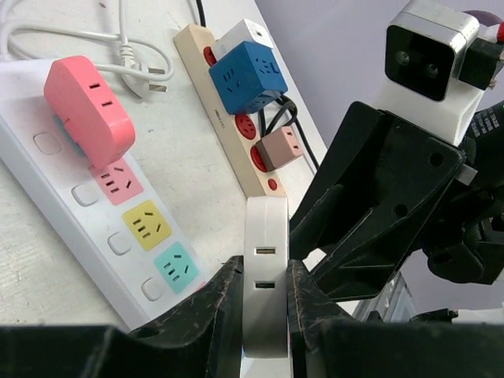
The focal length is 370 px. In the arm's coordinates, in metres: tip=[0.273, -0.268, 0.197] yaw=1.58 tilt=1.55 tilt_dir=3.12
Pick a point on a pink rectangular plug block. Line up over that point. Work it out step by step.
Pink rectangular plug block: pixel (85, 104)
Where the gripper would land: (62, 351)
Gap right in the image ≈ -0.070 m (measured parallel to the ground, though from here the point appears right of the landing spot)
Gap up in the image ≈ 0.120 m
Image right, in the arm's axes = (cos(yaw), sin(yaw)) = (cos(1.58), sin(1.58)) = (-0.009, 1.000)
Image up, in the arm's axes = (-sin(yaw), cos(yaw)) = (-1.000, -0.009)
Move = gap right × image right + gap up × image up = -0.070 × (-0.009, 1.000) + 0.120 × (-1.000, -0.009) = (-0.119, -0.071) m
New position = tip + move = (0.273, -0.268) + (-0.119, -0.071) = (0.154, -0.339) m
Length of the move = √((-0.119)² + (-0.071)²) = 0.139 m
Lined up before moving (within 0.02 m)? 0.139 ≥ 0.02, so no
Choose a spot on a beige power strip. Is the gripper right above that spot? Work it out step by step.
Beige power strip: pixel (258, 182)
Where the gripper would land: (62, 351)
Gap right in the image ≈ 0.136 m
Gap up in the image ≈ 0.233 m
Image right, in the arm's axes = (cos(yaw), sin(yaw)) = (cos(1.58), sin(1.58)) = (-0.009, 1.000)
Image up, in the arm's axes = (-sin(yaw), cos(yaw)) = (-1.000, -0.009)
Move = gap right × image right + gap up × image up = 0.136 × (-0.009, 1.000) + 0.233 × (-1.000, -0.009) = (-0.234, 0.134) m
New position = tip + move = (0.273, -0.268) + (-0.234, 0.134) = (0.039, -0.134) m
Length of the move = √((-0.234)² + 0.134²) = 0.270 m
Lined up (within 0.02 m)? 0.270 ≥ 0.02, so no
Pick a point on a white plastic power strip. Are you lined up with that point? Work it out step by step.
White plastic power strip: pixel (107, 212)
Where the gripper would land: (62, 351)
Gap right in the image ≈ -0.016 m (measured parallel to the ground, though from here the point appears right of the landing spot)
Gap up in the image ≈ 0.091 m
Image right, in the arm's axes = (cos(yaw), sin(yaw)) = (cos(1.58), sin(1.58)) = (-0.009, 1.000)
Image up, in the arm's axes = (-sin(yaw), cos(yaw)) = (-1.000, -0.009)
Move = gap right × image right + gap up × image up = -0.016 × (-0.009, 1.000) + 0.091 × (-1.000, -0.009) = (-0.091, -0.017) m
New position = tip + move = (0.273, -0.268) + (-0.091, -0.017) = (0.182, -0.285) m
Length of the move = √((-0.091)² + (-0.017)²) = 0.093 m
Lined up (within 0.02 m)? 0.093 ≥ 0.02, so no
